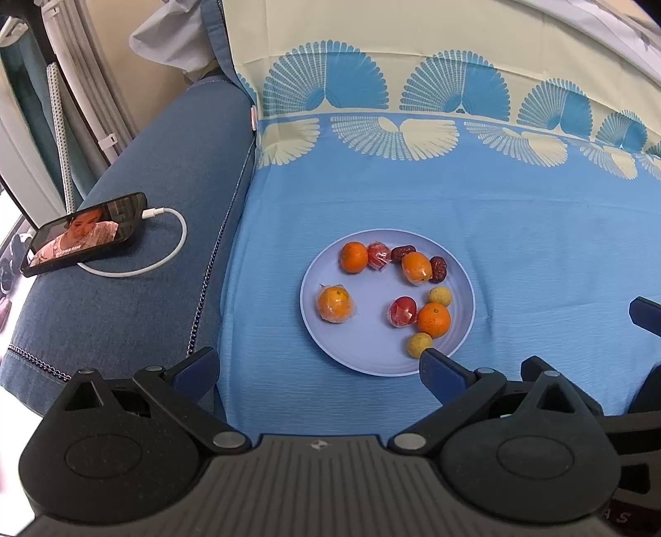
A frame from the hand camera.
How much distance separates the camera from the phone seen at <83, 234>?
About 23.9 cm
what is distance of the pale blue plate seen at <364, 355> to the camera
About 31.9 cm
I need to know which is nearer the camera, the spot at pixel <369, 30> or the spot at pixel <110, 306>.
The spot at pixel <110, 306>
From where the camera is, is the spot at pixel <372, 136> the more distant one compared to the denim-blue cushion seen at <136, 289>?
Yes
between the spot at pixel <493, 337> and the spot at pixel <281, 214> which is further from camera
The spot at pixel <281, 214>
